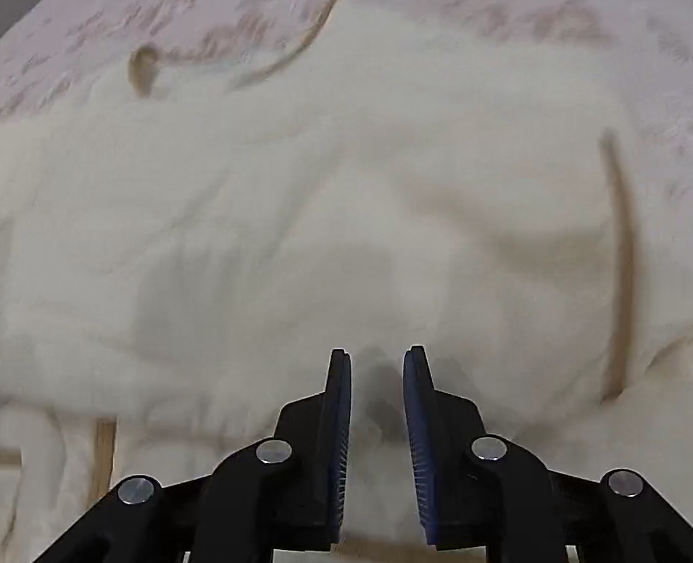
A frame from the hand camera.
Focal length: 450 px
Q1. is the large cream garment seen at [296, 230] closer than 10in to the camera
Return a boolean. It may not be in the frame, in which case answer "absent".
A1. True

